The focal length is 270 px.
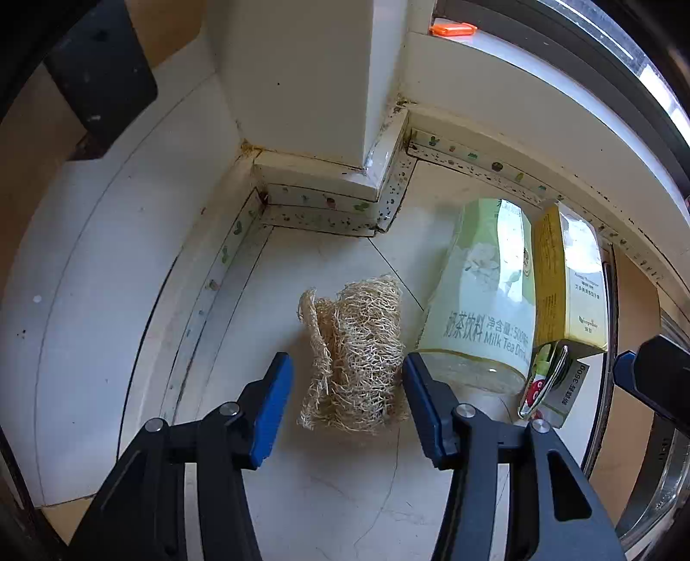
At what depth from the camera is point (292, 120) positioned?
0.133 meters

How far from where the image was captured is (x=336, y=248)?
0.185 meters

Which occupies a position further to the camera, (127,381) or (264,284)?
(264,284)

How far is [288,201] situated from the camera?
19.0cm

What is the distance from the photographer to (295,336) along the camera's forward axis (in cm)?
16.6

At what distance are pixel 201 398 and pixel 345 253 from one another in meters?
0.144

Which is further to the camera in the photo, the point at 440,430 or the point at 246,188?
the point at 246,188

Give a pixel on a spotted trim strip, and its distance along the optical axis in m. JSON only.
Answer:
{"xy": [327, 207], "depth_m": 0.185}

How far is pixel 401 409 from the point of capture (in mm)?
114

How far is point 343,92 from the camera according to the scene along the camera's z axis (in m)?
0.106

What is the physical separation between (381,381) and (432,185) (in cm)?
16.9

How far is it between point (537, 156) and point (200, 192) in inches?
10.95

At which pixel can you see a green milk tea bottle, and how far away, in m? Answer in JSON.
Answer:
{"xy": [482, 294], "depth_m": 0.110}

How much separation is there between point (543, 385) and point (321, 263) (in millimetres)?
171

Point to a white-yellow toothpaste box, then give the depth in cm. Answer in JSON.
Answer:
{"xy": [569, 284], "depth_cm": 13.2}

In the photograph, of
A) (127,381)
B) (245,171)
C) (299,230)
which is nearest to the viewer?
(127,381)

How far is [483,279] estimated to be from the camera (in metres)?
0.113

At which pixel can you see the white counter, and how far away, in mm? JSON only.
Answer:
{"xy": [327, 487], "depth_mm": 135}

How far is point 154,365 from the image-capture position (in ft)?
0.407

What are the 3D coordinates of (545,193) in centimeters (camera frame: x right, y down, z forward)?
(20.4, -9.9, 19.7)

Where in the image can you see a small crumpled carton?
[551,388]

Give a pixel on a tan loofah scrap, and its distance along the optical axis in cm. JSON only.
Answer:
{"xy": [355, 353], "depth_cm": 11.7}

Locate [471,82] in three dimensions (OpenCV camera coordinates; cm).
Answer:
(10.2, -16.7, 14.4)
